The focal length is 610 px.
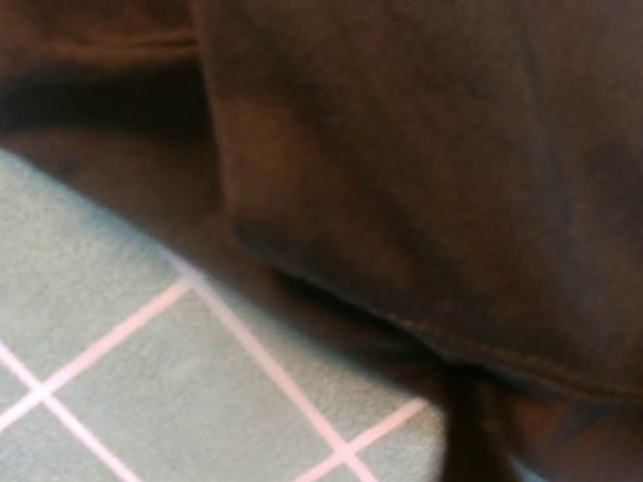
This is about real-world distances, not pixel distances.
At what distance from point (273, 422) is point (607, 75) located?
3.76 inches

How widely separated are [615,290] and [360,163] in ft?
0.174

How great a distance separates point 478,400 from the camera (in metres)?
0.095

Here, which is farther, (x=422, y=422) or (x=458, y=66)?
(x=422, y=422)

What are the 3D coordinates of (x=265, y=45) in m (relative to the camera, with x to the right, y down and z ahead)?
(-0.009, -0.032, 0.101)

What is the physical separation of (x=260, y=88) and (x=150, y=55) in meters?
0.019

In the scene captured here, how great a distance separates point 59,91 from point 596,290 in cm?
10.1

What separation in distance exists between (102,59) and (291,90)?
31 mm

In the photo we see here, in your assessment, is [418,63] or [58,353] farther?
[58,353]

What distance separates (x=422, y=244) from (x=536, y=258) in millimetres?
21

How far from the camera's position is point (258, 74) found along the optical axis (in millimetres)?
103

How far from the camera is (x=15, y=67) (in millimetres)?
105

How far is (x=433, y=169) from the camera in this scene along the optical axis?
10.6cm

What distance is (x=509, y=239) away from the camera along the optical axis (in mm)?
107

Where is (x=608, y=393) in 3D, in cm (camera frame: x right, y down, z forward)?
(5.6, 3.0, 11.4)

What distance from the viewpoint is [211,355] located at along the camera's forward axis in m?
0.129

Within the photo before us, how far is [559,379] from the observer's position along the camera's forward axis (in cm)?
11.4

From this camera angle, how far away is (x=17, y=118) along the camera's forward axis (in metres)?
0.110

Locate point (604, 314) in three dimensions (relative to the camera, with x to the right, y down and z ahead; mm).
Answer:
(53, 14, 110)

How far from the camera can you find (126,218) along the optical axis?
11.4 centimetres
